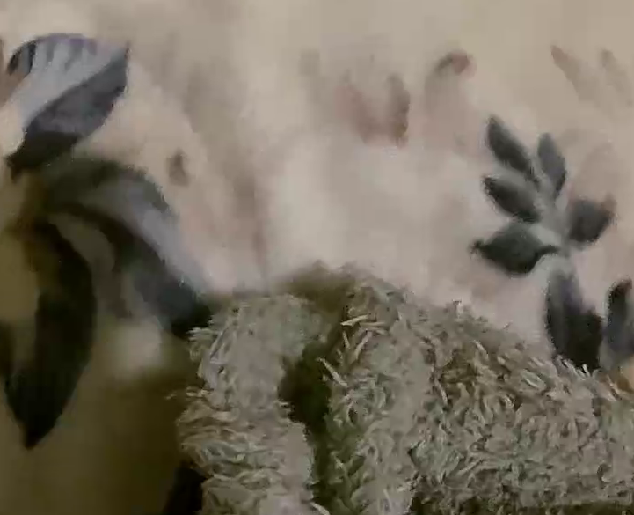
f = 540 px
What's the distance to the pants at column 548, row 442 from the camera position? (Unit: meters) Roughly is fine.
0.12 m
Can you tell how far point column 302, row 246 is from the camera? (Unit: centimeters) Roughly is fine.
15 cm
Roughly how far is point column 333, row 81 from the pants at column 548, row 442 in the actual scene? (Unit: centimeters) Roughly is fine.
12 cm
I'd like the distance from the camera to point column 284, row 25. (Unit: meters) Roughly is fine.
0.16 m
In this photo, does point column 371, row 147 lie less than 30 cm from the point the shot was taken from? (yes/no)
yes
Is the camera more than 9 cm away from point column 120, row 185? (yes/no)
yes
